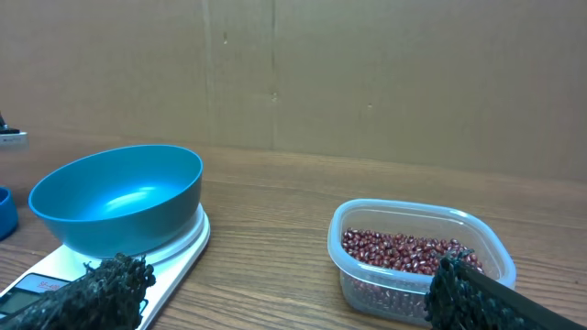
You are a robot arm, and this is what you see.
What is the distance that the fingertips are from the blue bowl located at (115, 202) in cm? 35.9
Determine whether the white scale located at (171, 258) is within 40 cm of the end-effector fingertips. yes
